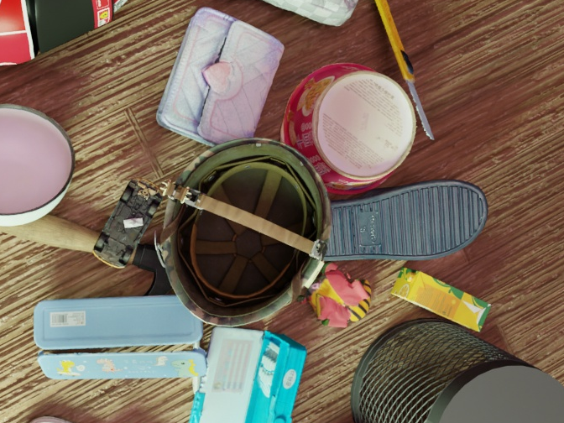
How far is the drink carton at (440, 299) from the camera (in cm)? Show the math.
Opposite edges: (396, 278), (486, 318)
Physical size: about 13.4 cm
Apparent size = sqrt((486 - 396)^2 + (318 - 278)^2) = 98 px
Focal length: about 770 px
Depth = focal length * physical size / apparent size = 770 * 13.4 / 98 = 105.3 cm
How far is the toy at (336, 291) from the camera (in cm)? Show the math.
Opposite edges: (311, 286), (365, 315)
Physical size: about 8.2 cm
Apparent size = sqrt((365 - 311)^2 + (315 - 286)^2) = 61 px
Depth = focal length * physical size / apparent size = 770 * 8.2 / 61 = 103.5 cm
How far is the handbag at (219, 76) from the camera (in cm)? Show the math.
Opposite edges: (244, 22), (199, 143)
Physical size: about 16.3 cm
Apparent size = sqrt((244 - 199)^2 + (143 - 22)^2) = 129 px
Depth = focal length * physical size / apparent size = 770 * 16.3 / 129 = 97.3 cm
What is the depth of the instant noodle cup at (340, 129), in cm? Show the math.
Opposite edges: (305, 76), (394, 171)
Physical size: about 16.9 cm
Apparent size = sqrt((394 - 305)^2 + (171 - 76)^2) = 130 px
Depth = focal length * physical size / apparent size = 770 * 16.9 / 130 = 100.1 cm
